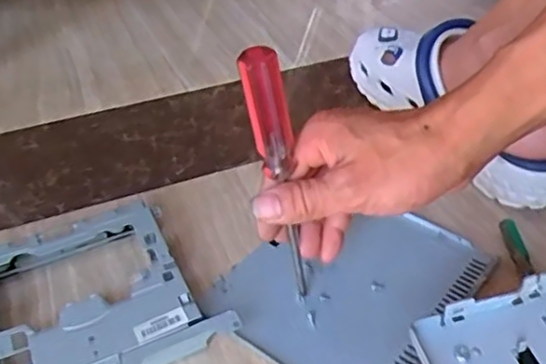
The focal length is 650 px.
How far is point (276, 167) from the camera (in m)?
0.400
